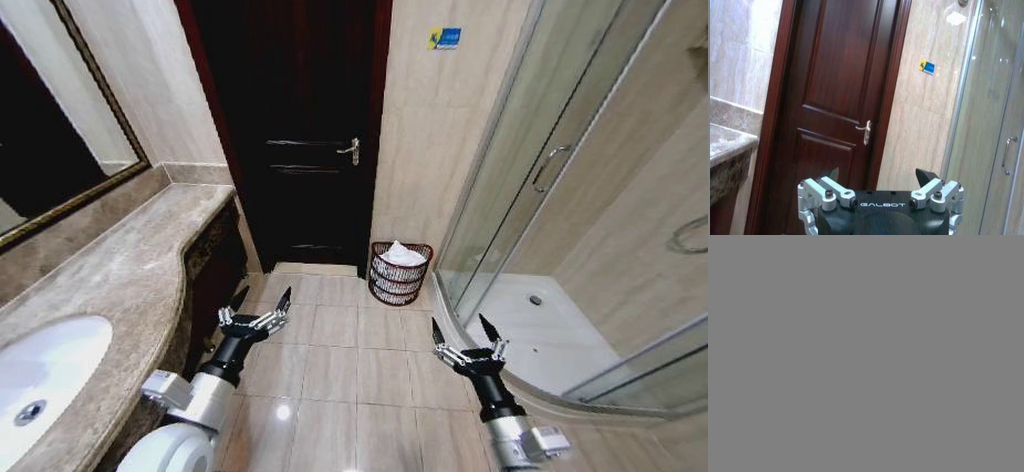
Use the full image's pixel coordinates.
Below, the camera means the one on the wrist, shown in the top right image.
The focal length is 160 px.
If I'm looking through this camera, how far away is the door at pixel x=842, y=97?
around 1241 mm

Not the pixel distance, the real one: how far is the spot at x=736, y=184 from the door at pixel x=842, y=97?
around 760 mm

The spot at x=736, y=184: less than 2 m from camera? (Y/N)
Y

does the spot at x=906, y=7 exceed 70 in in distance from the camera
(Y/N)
N

